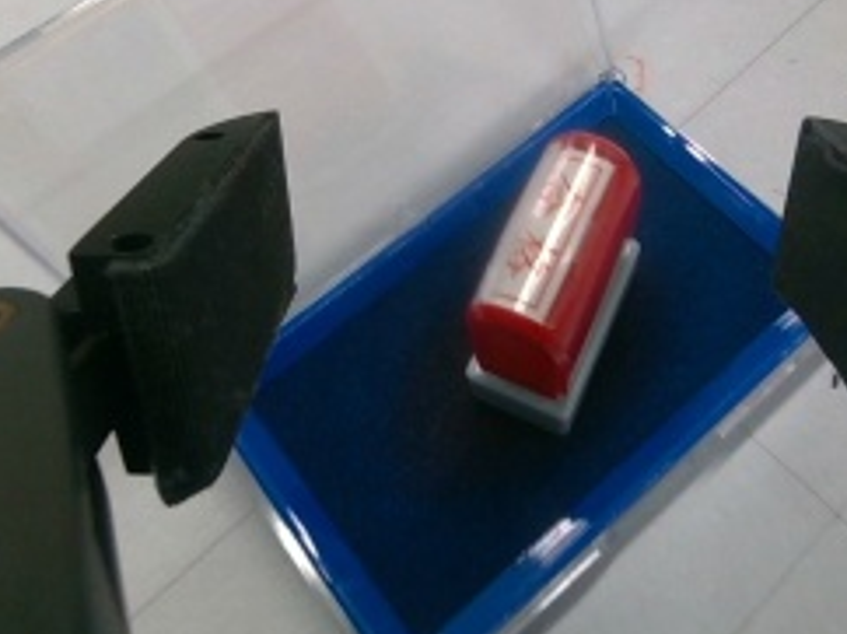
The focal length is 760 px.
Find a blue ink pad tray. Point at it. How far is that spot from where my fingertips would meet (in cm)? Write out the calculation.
Where the fingertips would meet: at (520, 205), depth ≈ 10.8 cm
Blue ink pad tray: at (446, 509), depth ≈ 16.2 cm
Ahead = object depth − fingertip depth = 16.2 − 10.8 = 5.4 cm
Right of the fingertips ≈ -1.3 cm
Down from the fingertips ≈ 6.3 cm
Total distance = √(ahead² + right² + down²) = √(5.4² + (-1.3)² + 6.3²) = 8.4 cm
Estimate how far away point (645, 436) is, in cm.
16.5
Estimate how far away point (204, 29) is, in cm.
15.6
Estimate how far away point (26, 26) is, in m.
0.253
